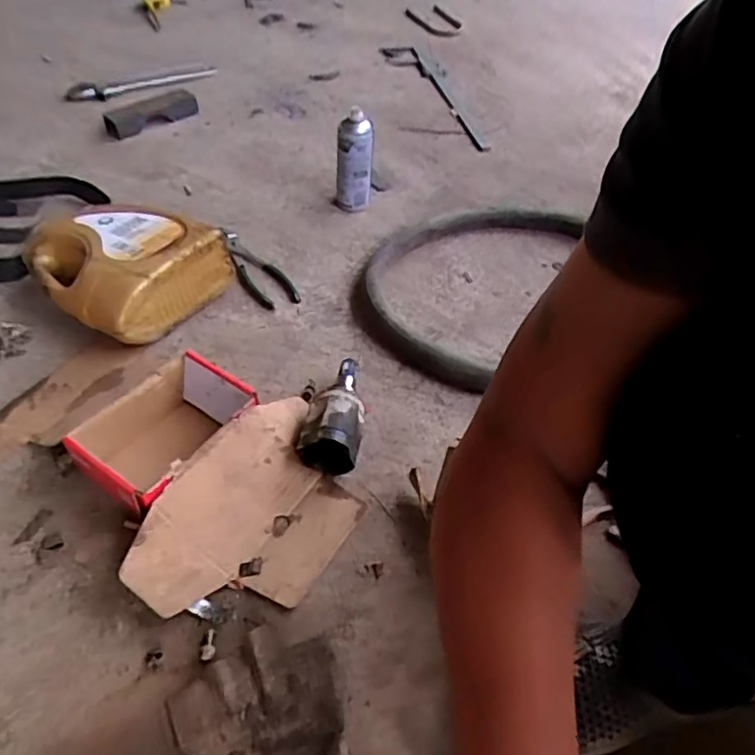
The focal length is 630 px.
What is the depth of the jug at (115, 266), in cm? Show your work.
Endpoints: (28, 237), (223, 291)
True size ≈ 31.1 cm
Apparent size = √((223 - 28)² + (291 - 237)²) = 202 px
Depth = focal length × true size / apparent size = 630 × 31.1 / 202 = 97.0 cm
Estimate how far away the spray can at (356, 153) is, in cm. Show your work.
Endpoints: (356, 106), (352, 212)
True size ≈ 18.6 cm
Apparent size = √((356 - 352)² + (212 - 106)²) = 106 px
Depth = focal length × true size / apparent size = 630 × 18.6 / 106 = 110.5 cm
